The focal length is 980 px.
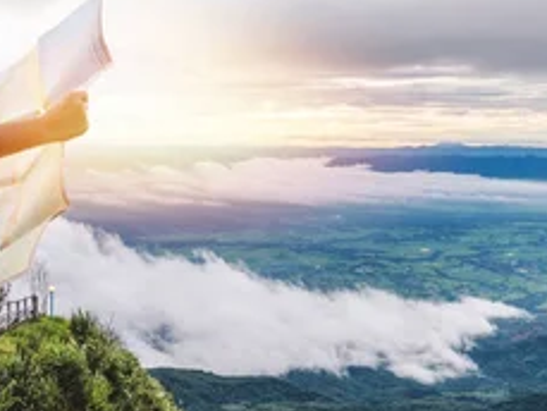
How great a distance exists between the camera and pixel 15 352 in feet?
63.8

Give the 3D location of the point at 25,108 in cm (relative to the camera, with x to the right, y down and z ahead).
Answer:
(-84, -32, 322)

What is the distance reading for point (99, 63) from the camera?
3.06 metres

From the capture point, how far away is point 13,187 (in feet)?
11.0

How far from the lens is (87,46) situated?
3.06 m

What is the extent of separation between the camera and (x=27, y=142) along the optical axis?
2.68 metres

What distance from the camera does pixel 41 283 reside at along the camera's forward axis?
28.3 meters

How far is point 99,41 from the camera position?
120 inches

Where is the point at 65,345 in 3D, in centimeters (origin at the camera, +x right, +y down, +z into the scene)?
(-452, 301, 2118)

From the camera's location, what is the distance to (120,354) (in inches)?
967

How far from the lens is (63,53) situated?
10.2 feet
